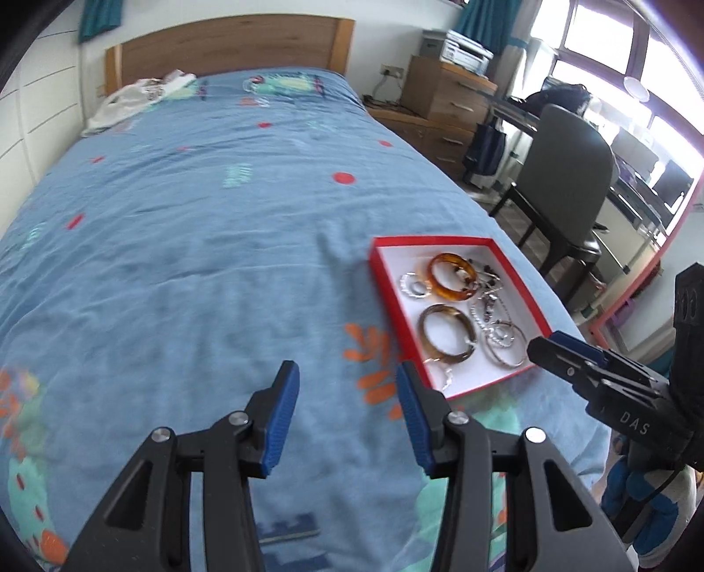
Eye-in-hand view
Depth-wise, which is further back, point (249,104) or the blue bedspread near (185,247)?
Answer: point (249,104)
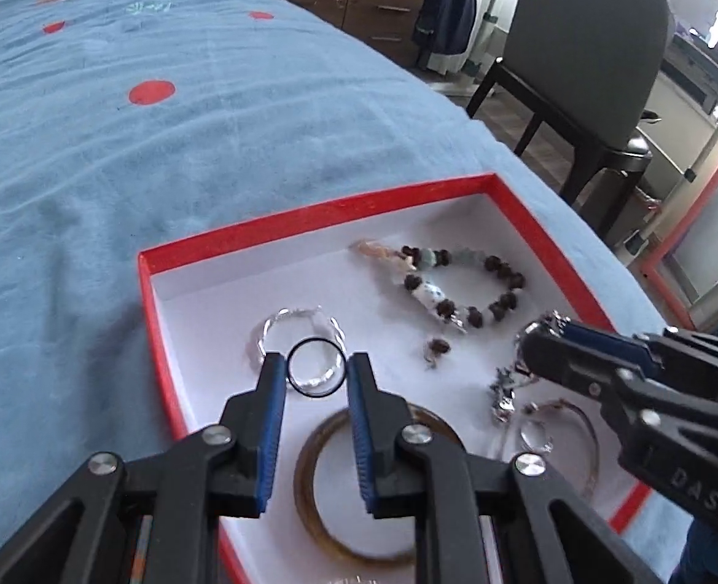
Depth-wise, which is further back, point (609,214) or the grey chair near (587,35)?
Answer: point (609,214)
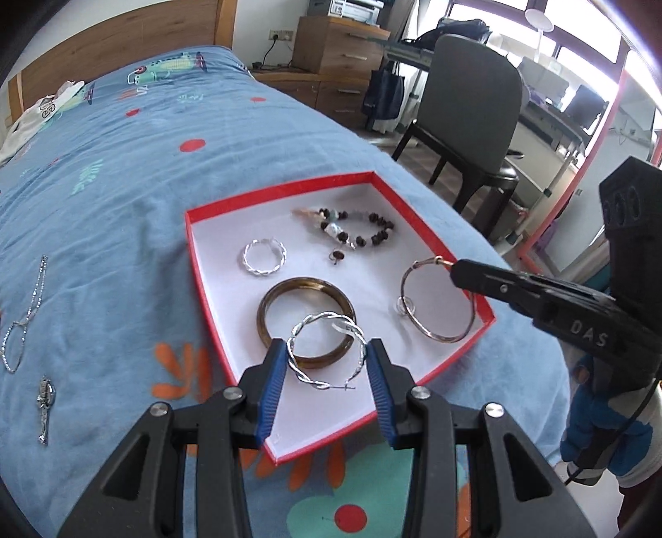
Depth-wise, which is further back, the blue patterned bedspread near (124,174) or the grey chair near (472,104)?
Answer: grey chair
